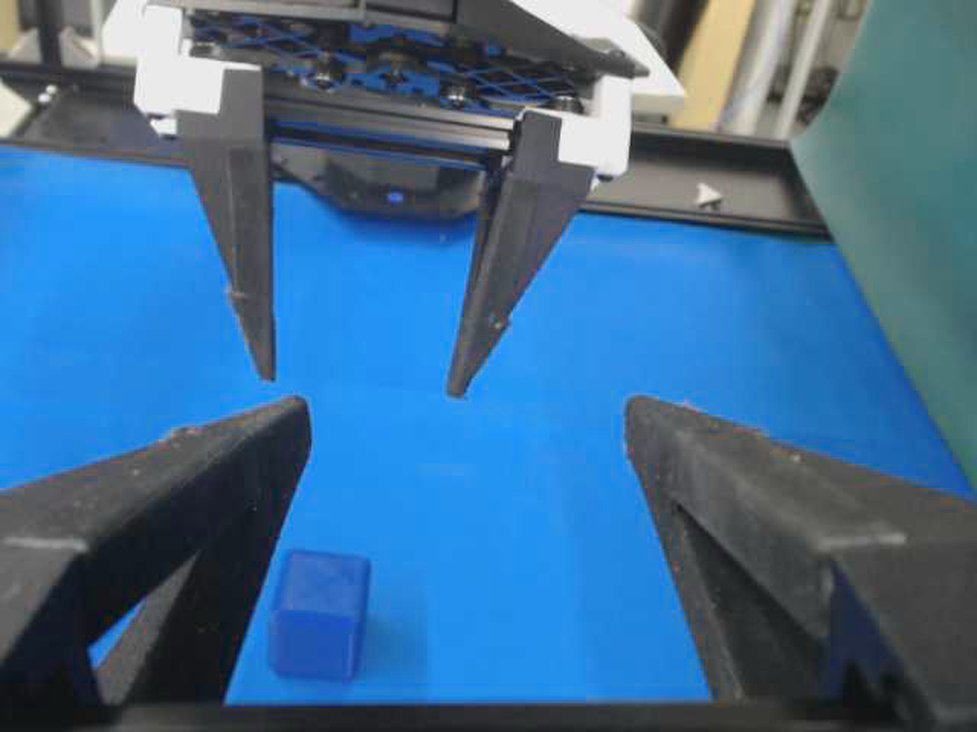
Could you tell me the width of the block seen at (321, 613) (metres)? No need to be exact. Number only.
0.04
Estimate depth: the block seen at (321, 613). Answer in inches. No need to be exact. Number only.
16
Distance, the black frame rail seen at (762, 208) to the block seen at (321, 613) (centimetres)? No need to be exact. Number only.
60
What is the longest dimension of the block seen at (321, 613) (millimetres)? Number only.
55
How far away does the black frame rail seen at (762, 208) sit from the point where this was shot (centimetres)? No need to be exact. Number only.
86
